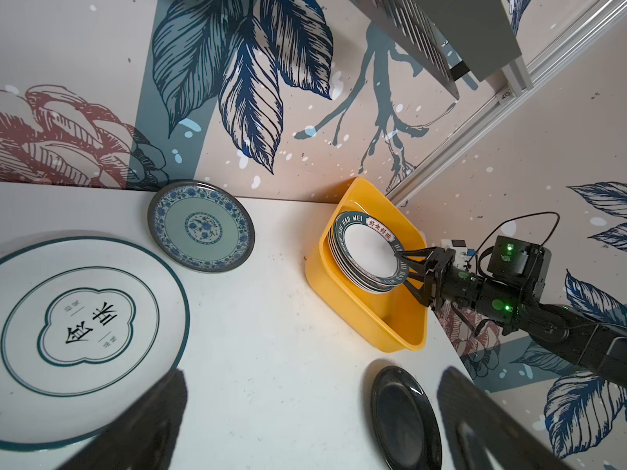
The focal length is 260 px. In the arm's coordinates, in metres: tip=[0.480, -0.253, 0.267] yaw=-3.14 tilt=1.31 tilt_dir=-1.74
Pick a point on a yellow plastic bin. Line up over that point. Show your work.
Yellow plastic bin: pixel (368, 317)
Going straight down, the gripper lands at: (154, 465)
Offset right in the picture: about 0.237 m
Offset up in the picture: about 0.176 m
Picture right, in the arm's axes = (cos(yaw), sin(yaw)) = (cos(-3.14), sin(-3.14)) = (-1.000, -0.002)
Picture up, in the arm's axes = (-sin(yaw), cos(yaw)) = (0.002, -1.000)
Move = offset right * picture right + offset up * picture up = 0.237 * (-1.000, -0.002) + 0.176 * (0.002, -1.000) = (-0.237, -0.176) m
Goal = tip + move = (0.480, -0.253) + (-0.237, -0.176) = (0.243, -0.429) m
Length of the move = sqrt((-0.237)^2 + (-0.176)^2) = 0.295 m
Lined up before moving (within 0.02 m)? 0.295 >= 0.02, so no
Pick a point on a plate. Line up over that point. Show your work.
Plate: pixel (63, 328)
Going straight down, the gripper lands at: (154, 465)
Offset right in the picture: about -0.115 m
Offset up in the picture: about 0.085 m
Picture right, in the arm's axes = (cos(yaw), sin(yaw)) = (cos(-3.14), sin(-3.14)) = (-1.000, -0.002)
Picture up, in the arm's axes = (-sin(yaw), cos(yaw)) = (0.002, -1.000)
Move = offset right * picture right + offset up * picture up = -0.115 * (-1.000, -0.002) + 0.085 * (0.002, -1.000) = (0.115, -0.085) m
Goal = tip + move = (0.480, -0.253) + (0.115, -0.085) = (0.595, -0.338) m
Length of the move = sqrt(0.115^2 + (-0.085)^2) = 0.143 m
Lined up before moving (within 0.02 m)? 0.143 >= 0.02, so no
